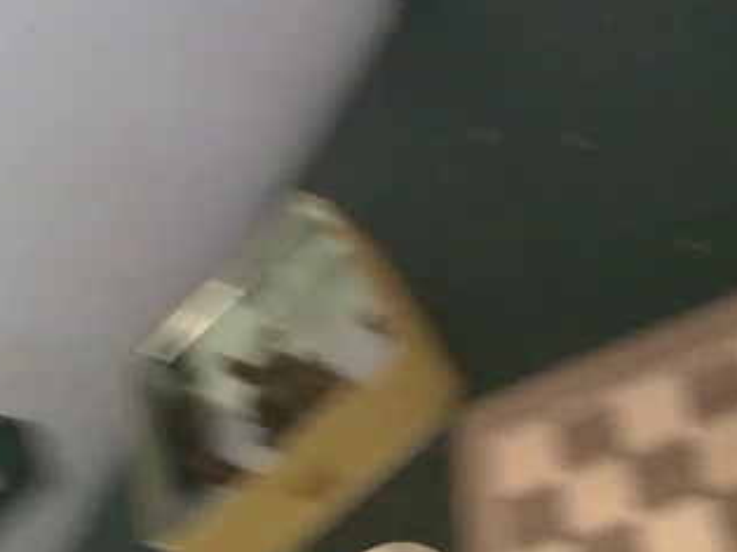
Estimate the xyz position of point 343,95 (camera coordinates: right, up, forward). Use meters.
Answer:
(-0.020, 0.149, 0.778)

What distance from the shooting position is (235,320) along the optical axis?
0.649 metres

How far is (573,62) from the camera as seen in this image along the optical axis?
1.970 feet

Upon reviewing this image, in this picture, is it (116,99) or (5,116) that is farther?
(116,99)

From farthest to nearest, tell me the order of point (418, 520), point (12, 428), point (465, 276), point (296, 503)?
point (465, 276), point (296, 503), point (418, 520), point (12, 428)

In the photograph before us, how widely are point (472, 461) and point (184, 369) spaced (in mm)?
284

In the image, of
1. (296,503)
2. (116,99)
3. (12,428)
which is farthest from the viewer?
(116,99)

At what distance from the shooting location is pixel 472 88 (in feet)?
2.162

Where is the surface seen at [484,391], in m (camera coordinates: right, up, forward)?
(0.063, -0.062, 0.489)

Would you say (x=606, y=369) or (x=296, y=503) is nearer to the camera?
(x=606, y=369)

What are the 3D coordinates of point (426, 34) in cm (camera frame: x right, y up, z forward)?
(4.7, 19.2, 74.8)

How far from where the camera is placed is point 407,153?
666 mm

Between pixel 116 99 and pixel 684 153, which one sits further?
pixel 116 99

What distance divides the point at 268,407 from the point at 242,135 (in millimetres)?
311

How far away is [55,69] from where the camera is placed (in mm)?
700

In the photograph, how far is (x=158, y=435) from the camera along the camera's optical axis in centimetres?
59.7

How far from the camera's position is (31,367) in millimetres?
713

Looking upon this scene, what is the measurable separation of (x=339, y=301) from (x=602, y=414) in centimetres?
25.0

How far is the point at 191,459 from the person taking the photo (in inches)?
23.57

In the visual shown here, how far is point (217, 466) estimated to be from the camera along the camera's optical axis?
59.4 centimetres

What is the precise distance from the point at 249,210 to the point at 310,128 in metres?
0.096

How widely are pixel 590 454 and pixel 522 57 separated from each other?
1.098 feet

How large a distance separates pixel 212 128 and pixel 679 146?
1.371 feet
